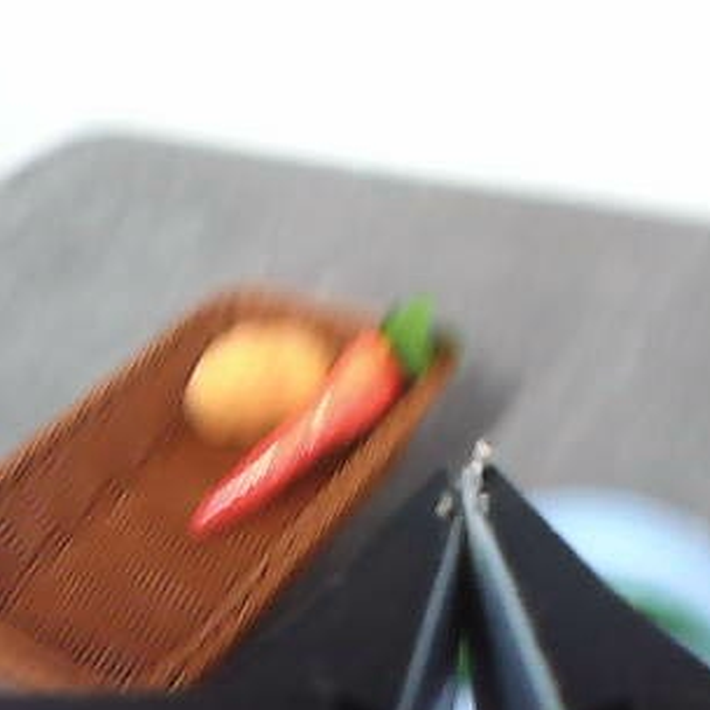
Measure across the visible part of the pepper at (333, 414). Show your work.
Physical size ≈ 16.5 cm
Edge pixels: (233, 521), (431, 310)
Size in the image = √((431 - 233)² + (521 - 310)²) = 289 px
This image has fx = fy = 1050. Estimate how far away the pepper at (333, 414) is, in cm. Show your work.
Distance = focal length · physical size / size in the image = 1050 · 16.5 / 289 = 59.9 cm
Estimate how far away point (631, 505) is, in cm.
60.5
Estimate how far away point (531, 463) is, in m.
0.643
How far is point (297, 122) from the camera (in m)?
1.022
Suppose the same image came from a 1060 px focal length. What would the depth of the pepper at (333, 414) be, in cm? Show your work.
Distance = focal length · physical size / size in the image = 1060 · 16.5 / 289 = 60.5 cm
